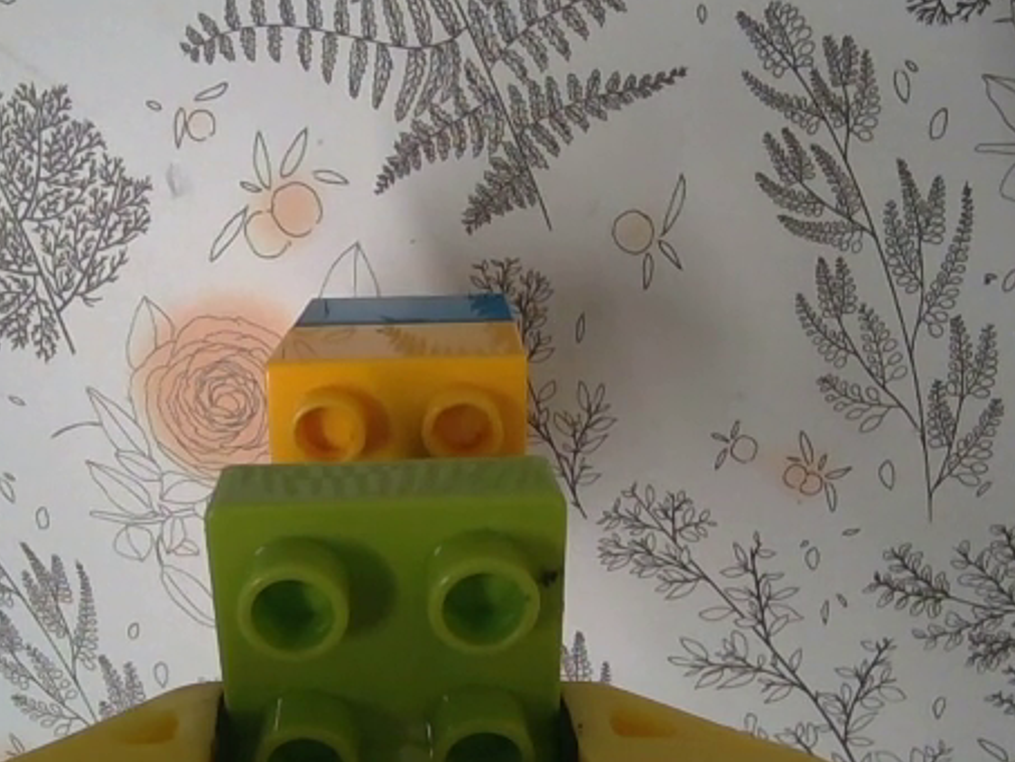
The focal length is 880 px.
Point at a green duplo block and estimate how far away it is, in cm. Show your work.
Location: (388, 595)
Edges: (225, 694), (559, 694)
Size in pixels = 559 − 225 = 334 px
Actual size ≈ 3.2 cm
Distance from the camera = focal length × actual size ÷ size in pixels = 880 × 3.2 ÷ 334 = 8.4 cm
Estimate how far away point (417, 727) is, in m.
0.084
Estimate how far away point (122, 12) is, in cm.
16.7
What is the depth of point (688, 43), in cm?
16.1
